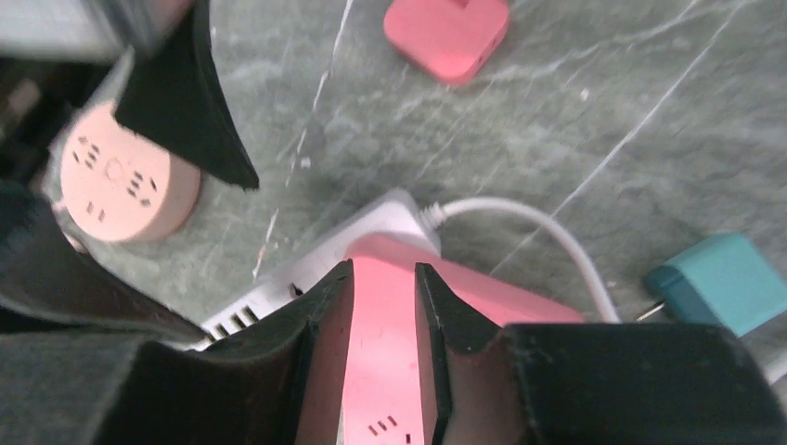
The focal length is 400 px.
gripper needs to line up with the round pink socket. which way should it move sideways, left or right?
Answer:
left
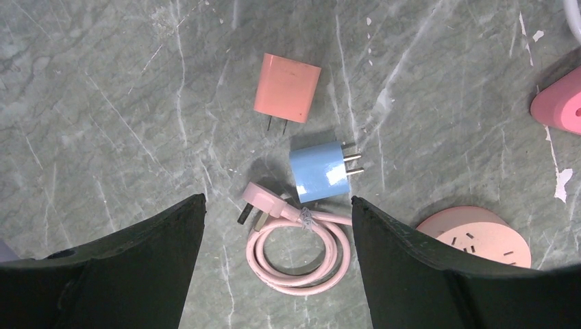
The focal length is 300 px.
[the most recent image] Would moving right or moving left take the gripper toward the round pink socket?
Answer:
right
